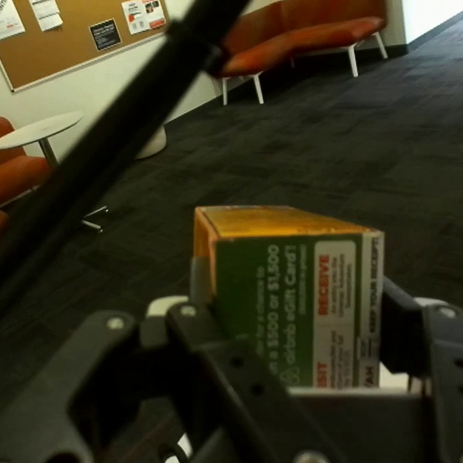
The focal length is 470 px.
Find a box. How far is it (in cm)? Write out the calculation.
Location: (297, 261)
Endpoints: (214, 294), (380, 299)
Size in pixels = sqrt((380 - 214)^2 + (299 - 294)^2) = 166 px
Actual size ≈ 4.8 cm
Depth = focal length * actual size / size in pixels = 470 * 4.8 / 166 = 13.6 cm
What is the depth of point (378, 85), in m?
4.276
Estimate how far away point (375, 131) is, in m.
3.347
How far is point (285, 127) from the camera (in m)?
4.034
